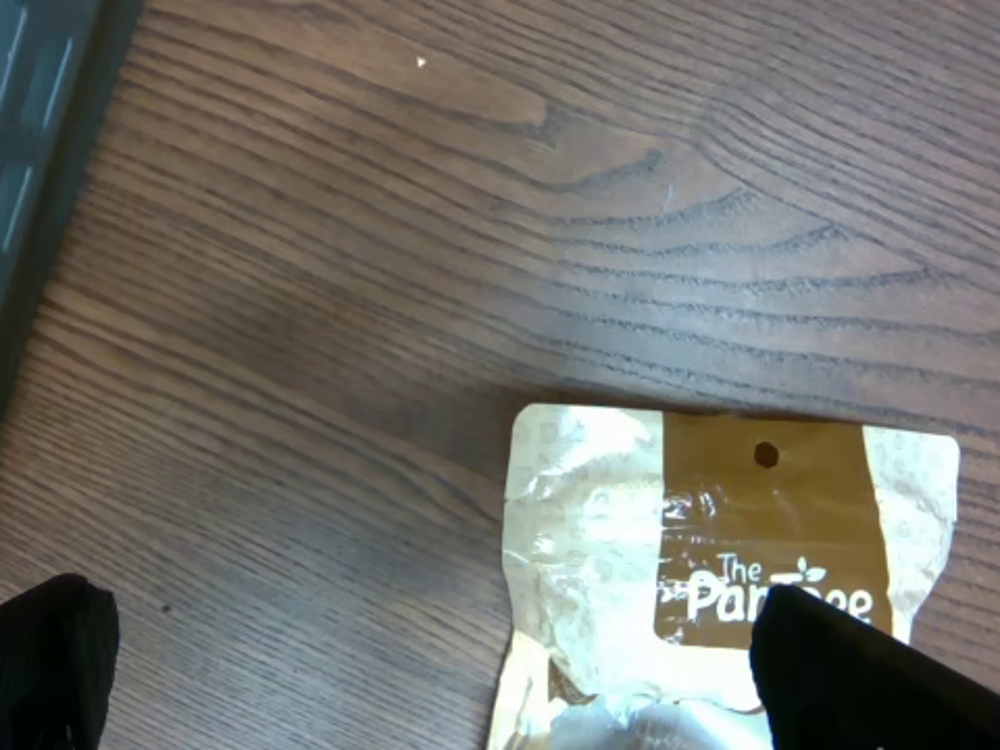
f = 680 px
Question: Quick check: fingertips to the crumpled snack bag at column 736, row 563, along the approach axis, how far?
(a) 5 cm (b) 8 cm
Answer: b

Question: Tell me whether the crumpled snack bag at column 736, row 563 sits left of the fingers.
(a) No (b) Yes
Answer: a

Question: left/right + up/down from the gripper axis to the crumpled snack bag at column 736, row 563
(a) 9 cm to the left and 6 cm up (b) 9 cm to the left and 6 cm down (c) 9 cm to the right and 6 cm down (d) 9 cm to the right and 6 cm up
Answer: c

